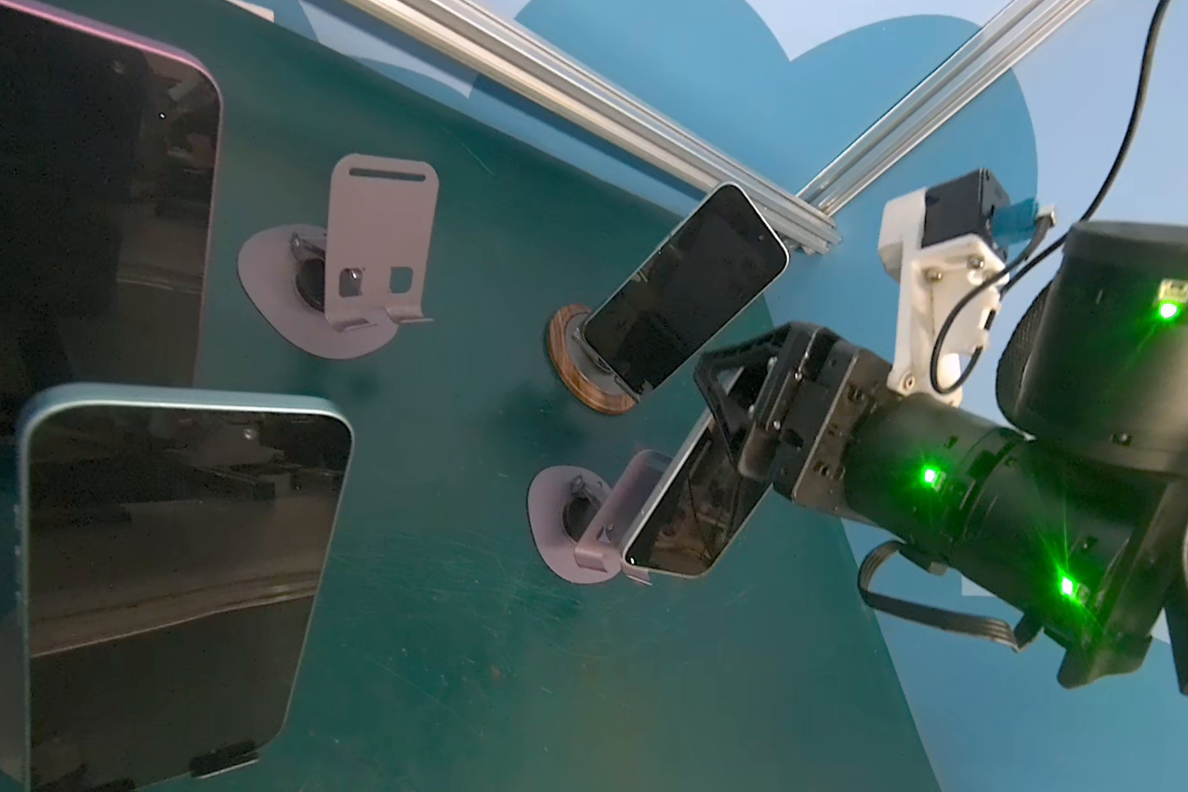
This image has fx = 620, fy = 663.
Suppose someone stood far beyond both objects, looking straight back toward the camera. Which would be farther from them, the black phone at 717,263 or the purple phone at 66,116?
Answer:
the purple phone
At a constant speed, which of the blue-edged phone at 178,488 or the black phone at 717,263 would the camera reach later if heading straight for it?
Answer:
the black phone
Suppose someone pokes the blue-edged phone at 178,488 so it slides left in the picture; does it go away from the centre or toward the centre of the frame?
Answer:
away from the centre
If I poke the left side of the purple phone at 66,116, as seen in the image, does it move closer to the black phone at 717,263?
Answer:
yes
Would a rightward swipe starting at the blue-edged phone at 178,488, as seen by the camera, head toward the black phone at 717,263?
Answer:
yes
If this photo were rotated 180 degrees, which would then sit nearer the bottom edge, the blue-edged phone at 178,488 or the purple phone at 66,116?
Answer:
the purple phone
